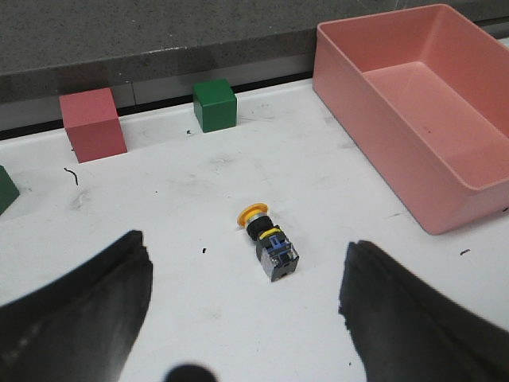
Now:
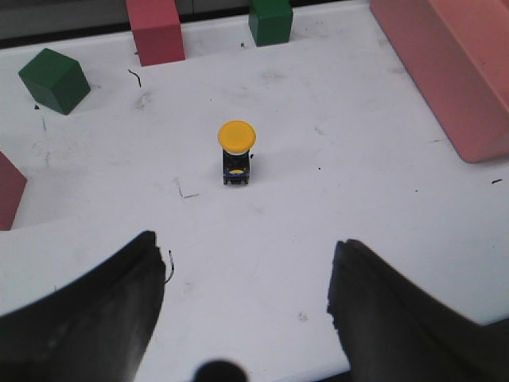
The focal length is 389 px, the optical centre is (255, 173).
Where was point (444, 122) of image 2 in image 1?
[400, 194]
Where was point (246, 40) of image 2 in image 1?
[192, 127]
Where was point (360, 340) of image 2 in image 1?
on the gripper
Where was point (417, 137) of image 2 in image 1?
[376, 212]
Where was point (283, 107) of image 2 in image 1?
[235, 193]
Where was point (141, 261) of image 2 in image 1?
on the gripper
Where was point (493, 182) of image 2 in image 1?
[461, 253]
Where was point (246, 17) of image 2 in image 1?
[191, 104]
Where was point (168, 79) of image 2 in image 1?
[108, 174]
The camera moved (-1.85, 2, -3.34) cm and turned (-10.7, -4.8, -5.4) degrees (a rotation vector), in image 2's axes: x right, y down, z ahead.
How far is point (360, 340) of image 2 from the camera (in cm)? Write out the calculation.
In image 1: it moves with the camera, so can't triangulate
Depth by eye ≈ 9.6 cm
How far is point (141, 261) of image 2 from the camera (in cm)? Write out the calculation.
In image 1: it moves with the camera, so can't triangulate
Depth by eye ≈ 9.8 cm
